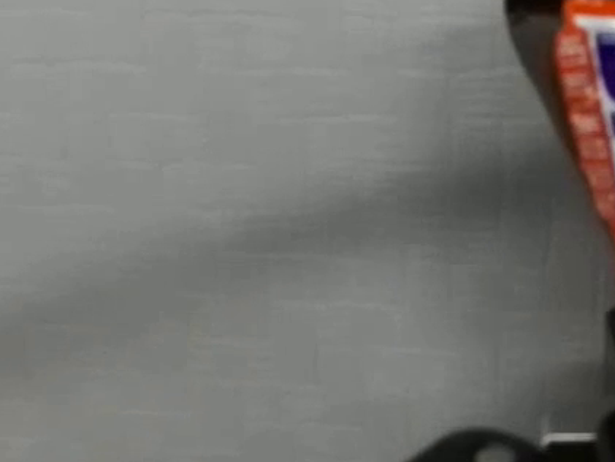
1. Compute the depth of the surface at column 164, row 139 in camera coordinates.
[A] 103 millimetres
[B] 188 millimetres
[B]
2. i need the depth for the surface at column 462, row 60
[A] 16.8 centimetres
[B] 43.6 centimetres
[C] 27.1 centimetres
[A]
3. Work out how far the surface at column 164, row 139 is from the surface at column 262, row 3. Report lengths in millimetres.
30 millimetres.
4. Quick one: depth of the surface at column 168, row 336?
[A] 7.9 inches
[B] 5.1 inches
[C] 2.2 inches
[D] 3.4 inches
[A]
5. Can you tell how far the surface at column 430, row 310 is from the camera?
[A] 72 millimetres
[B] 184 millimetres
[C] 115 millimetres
[B]
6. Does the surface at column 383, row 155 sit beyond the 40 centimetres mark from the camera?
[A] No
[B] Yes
[A]
